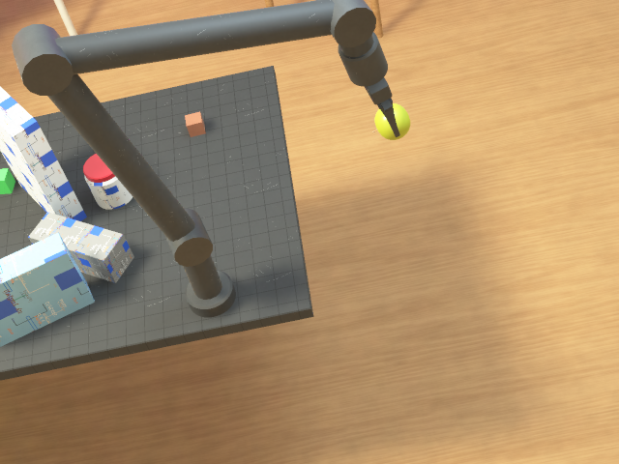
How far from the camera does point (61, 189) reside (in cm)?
202.6

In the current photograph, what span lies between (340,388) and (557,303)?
60.1 cm

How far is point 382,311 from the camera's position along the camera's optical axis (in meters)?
2.64

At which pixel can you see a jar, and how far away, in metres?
(104,185), 2.050 metres

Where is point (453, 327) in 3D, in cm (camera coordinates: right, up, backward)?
(37.1, -24.6, -257.2)

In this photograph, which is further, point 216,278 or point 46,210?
point 46,210

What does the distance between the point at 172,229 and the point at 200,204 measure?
0.38 meters

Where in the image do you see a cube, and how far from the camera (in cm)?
[194, 124], 219.1 cm

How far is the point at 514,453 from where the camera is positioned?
232.1 cm

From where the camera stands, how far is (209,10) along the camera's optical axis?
362.2 cm

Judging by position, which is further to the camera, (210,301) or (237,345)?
(237,345)

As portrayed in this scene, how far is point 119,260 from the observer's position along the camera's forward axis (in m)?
1.97

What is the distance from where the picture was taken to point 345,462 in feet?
7.80

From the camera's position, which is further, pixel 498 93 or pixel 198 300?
pixel 498 93

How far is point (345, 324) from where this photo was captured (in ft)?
8.64

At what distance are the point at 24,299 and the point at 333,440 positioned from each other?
89.6 centimetres

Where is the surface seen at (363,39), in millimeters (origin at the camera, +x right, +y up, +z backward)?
(83, 298, -1534)

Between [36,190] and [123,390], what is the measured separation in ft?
2.47

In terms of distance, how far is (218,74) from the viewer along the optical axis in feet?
11.09
